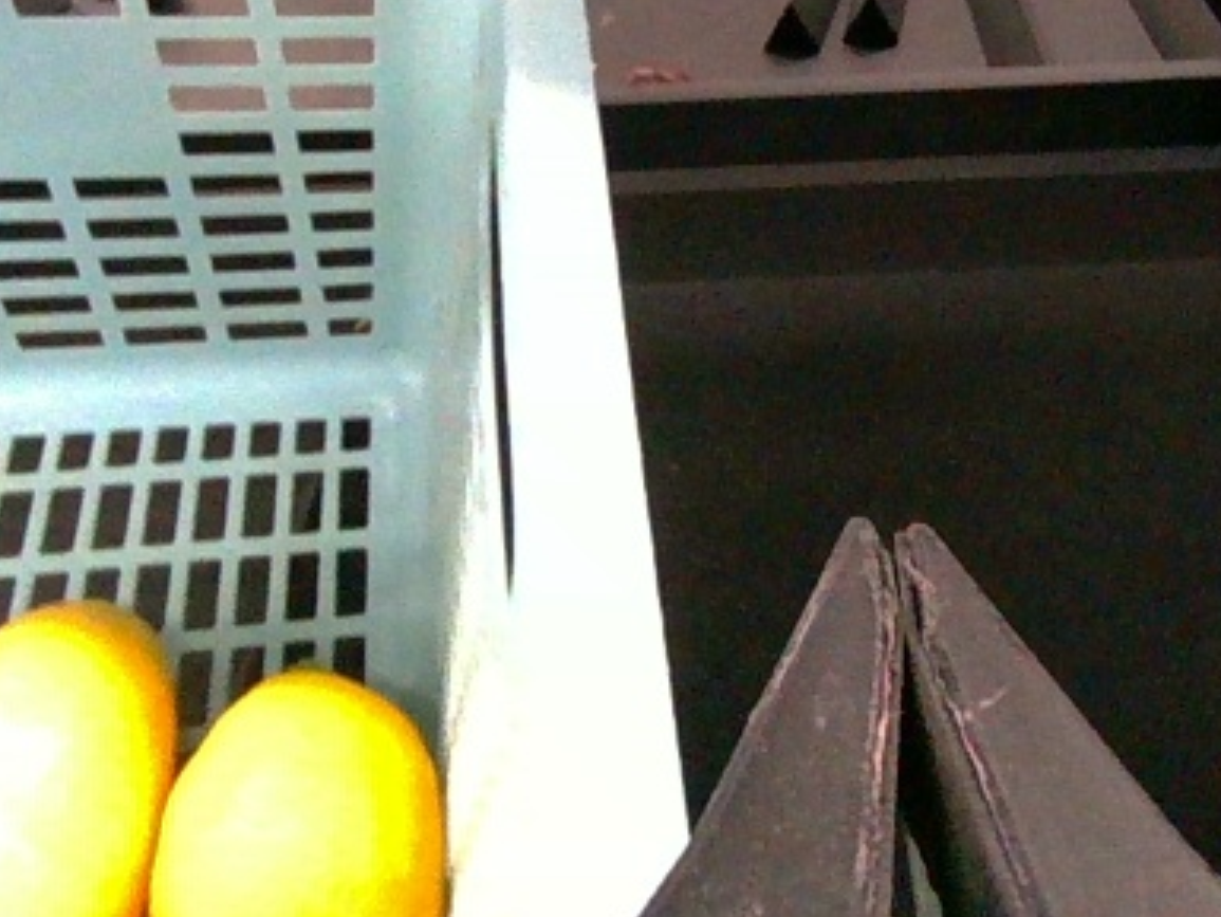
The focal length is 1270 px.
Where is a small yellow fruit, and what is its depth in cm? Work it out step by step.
Location: (299, 848)
Opposite edges: (156, 850), (442, 850)
Apparent size = 442 - 156 = 286 px
Real size ≈ 6.0 cm
Depth = focal length × real size / apparent size = 1270 × 6.0 / 286 = 26.6 cm
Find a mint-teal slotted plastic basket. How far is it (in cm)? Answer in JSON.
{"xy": [195, 293], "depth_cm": 37.8}
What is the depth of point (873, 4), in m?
1.045
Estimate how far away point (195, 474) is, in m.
0.383
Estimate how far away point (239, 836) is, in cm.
26.8
